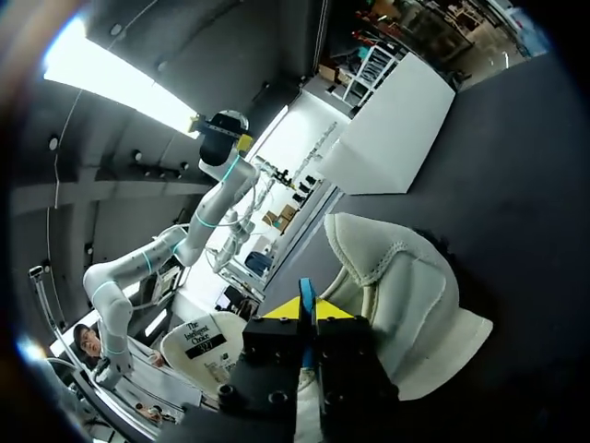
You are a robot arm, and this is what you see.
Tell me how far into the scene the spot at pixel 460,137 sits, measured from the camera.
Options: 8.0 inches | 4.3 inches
8.0 inches
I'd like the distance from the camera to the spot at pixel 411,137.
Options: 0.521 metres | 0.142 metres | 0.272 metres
0.272 metres
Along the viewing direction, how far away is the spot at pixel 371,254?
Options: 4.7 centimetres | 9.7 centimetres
9.7 centimetres
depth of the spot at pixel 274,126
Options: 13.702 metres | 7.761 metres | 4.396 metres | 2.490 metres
4.396 metres
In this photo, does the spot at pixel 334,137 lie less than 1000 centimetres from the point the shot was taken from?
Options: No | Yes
Yes
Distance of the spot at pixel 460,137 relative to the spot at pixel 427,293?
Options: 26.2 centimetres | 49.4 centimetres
26.2 centimetres
